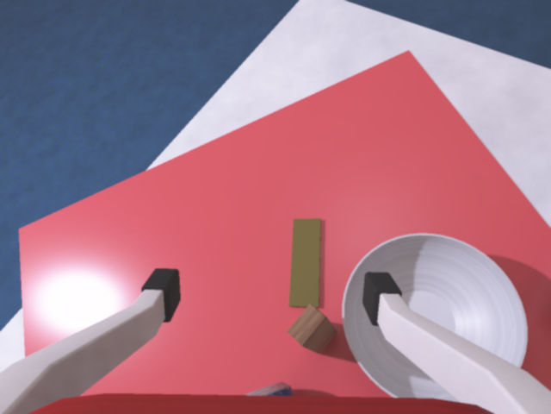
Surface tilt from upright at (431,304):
90°
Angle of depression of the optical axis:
63°
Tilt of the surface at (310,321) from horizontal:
0°
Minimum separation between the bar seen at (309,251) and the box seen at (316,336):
1.1cm
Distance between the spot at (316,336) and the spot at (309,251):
9.8cm
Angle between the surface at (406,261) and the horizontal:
42°
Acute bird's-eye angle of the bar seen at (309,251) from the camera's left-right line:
86°
